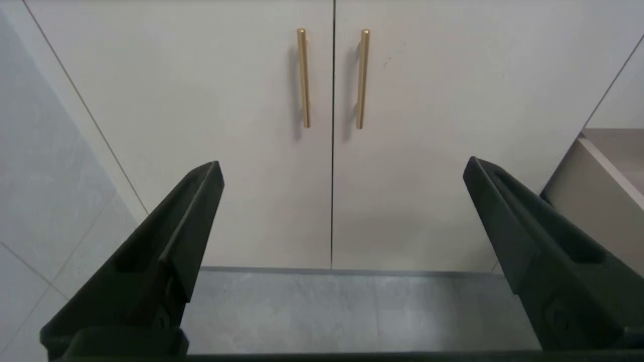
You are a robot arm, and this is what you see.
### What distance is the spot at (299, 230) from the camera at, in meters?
Close to 0.714 meters.

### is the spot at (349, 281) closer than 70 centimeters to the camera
No.

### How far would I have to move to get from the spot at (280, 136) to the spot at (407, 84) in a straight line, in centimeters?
21.1 centimeters

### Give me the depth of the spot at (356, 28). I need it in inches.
16.3 inches from the camera.

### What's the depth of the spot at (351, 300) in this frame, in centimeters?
About 85.8 centimeters from the camera.

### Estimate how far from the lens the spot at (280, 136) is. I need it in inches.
21.1 inches.

